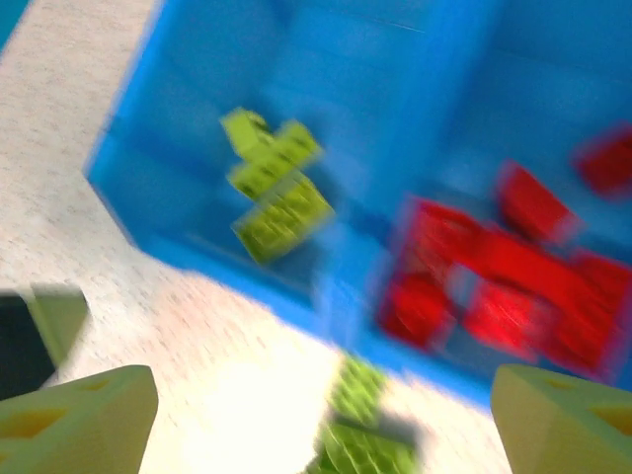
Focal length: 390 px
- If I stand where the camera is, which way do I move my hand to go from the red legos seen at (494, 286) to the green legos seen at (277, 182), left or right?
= left
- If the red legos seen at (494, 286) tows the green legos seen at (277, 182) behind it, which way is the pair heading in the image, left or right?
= right
